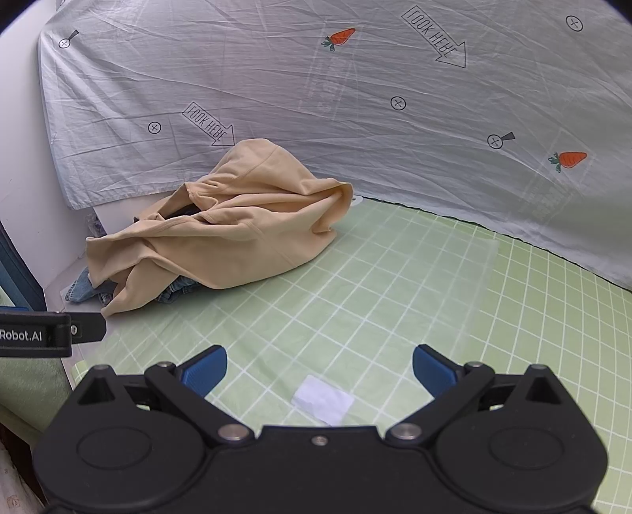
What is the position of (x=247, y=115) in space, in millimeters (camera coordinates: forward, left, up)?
(561, 164, 346)

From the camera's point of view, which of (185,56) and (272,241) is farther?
(185,56)

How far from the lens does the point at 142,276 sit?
34.8cm

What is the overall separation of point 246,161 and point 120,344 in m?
0.330

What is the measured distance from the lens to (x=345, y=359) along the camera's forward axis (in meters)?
0.325

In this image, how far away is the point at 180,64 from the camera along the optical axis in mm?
451

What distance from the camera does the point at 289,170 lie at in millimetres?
419

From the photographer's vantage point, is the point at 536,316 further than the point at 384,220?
No

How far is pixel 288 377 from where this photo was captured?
31.2 cm

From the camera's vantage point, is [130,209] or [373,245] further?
[130,209]

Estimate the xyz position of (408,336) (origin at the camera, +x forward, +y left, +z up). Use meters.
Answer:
(0.339, -0.102, -0.074)

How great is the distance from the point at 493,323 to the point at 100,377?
399 mm

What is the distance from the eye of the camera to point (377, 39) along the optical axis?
1.321 ft

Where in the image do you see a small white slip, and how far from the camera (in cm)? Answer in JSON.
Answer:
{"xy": [324, 399], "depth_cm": 29.1}

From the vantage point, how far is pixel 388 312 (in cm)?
36.9

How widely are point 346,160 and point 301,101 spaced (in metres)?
0.156

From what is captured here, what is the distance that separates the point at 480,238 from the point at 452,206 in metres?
0.089

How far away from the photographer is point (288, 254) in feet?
1.344
